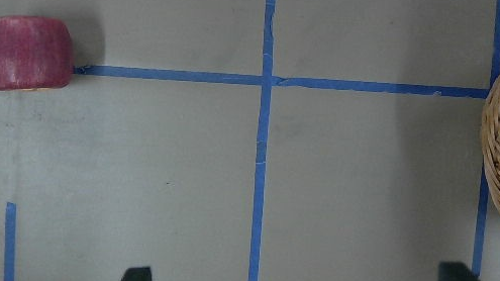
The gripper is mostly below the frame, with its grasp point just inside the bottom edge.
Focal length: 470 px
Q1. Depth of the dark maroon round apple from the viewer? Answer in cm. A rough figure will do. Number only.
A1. 40

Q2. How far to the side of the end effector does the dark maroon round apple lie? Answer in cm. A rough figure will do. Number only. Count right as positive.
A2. -21

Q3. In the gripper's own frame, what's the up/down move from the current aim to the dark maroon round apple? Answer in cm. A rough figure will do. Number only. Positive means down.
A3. -7

